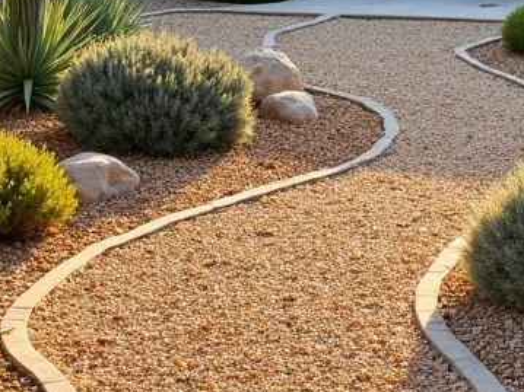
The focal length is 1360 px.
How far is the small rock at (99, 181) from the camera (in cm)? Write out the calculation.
Edge pixels: (66, 177), (140, 177)
True size ≈ 33.3 cm
Size in the image = 140 - 66 = 74 px
Distance = focal length · true size / size in the image = 1360 · 33.3 / 74 = 612.0 cm
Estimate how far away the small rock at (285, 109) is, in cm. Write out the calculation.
Edge pixels: (259, 107), (318, 109)
True size ≈ 34.6 cm
Size in the image = √((318 - 259)² + (109 - 107)²) = 59 px
Distance = focal length · true size / size in the image = 1360 · 34.6 / 59 = 797.6 cm
